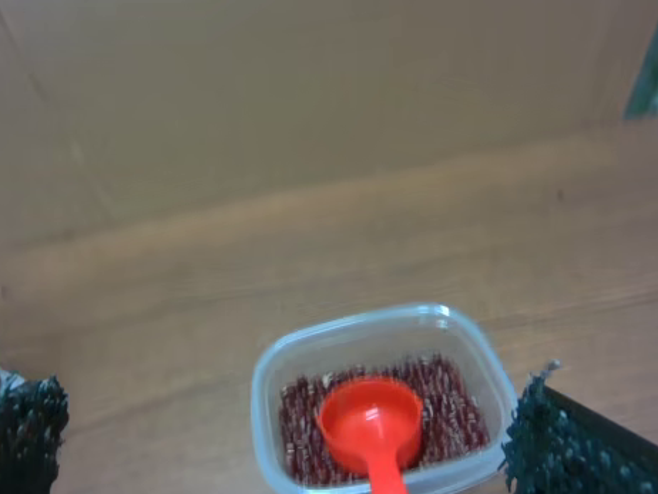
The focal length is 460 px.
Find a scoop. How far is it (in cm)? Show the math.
Position in the image: (369, 417)
Endpoints: (323, 433), (421, 438)
Size in the image = sqrt((421 - 323)^2 + (438 - 433)^2) = 98 px
True size: about 6.2 cm
Distance = focal length * true size / size in the image = 460 * 6.2 / 98 = 29.1 cm
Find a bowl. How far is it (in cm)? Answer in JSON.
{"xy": [385, 336], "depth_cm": 33.3}
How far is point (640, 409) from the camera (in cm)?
32.1
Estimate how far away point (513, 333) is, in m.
0.381
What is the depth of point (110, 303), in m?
0.484
